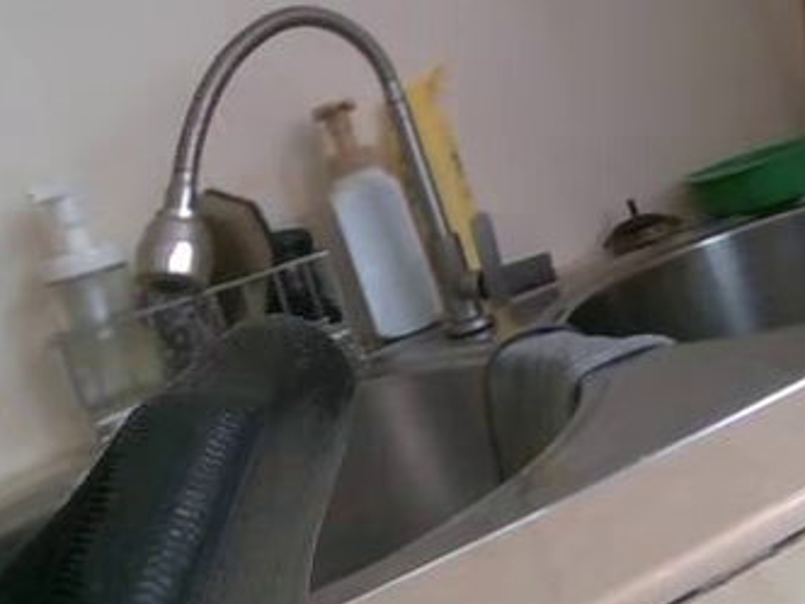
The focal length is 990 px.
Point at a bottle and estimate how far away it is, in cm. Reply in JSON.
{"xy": [372, 209], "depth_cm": 75.7}
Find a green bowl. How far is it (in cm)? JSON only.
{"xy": [760, 180], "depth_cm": 83.4}
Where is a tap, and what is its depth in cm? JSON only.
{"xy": [178, 246], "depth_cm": 52.6}
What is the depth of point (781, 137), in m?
0.973
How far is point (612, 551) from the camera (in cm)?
28.1
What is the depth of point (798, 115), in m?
0.981
